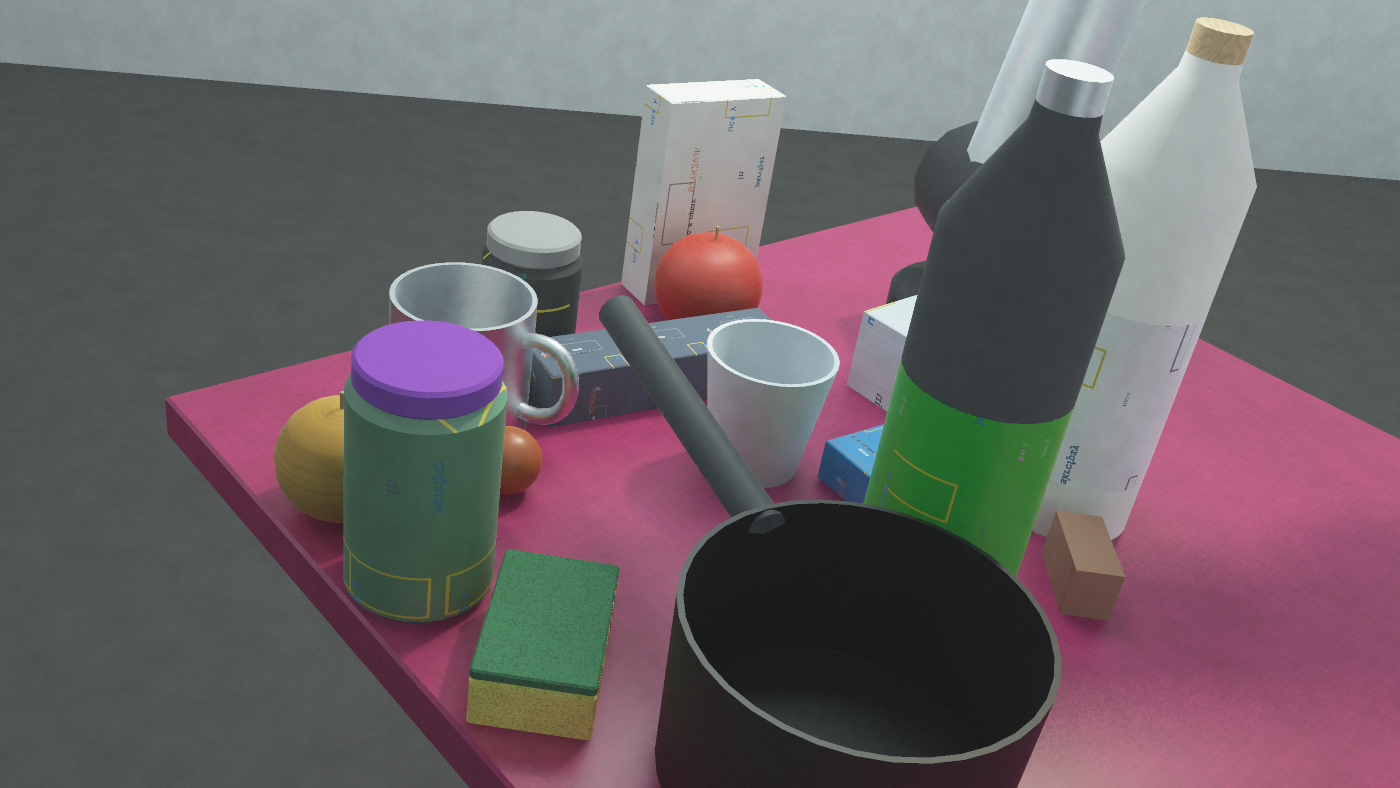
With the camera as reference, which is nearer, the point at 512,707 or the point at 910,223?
the point at 512,707

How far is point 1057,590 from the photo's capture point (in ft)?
2.491

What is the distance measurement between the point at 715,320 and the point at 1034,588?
28.7 cm

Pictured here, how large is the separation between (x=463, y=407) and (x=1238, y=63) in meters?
0.439

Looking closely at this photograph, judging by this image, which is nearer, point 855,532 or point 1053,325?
point 1053,325

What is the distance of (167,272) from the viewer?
2223 millimetres

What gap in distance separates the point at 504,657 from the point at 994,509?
0.807ft

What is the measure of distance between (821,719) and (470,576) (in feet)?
0.620

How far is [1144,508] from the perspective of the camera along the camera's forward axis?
85.7 cm

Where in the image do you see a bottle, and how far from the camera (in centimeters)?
[1005,325], 59.0 centimeters

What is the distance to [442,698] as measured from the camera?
62.5 centimetres

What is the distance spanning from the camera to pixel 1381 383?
253.5 centimetres

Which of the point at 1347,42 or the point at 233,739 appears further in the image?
the point at 1347,42

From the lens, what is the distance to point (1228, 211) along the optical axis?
2.300 feet

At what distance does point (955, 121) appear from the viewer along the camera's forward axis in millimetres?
3362

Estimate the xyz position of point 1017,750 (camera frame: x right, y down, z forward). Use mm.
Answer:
(128, 144, 528)

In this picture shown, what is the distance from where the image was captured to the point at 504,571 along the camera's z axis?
2.155 feet

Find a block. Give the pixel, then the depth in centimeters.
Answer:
(1082, 565), 73.7 centimeters

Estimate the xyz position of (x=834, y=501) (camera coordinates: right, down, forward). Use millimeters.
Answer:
(66, 53, 645)
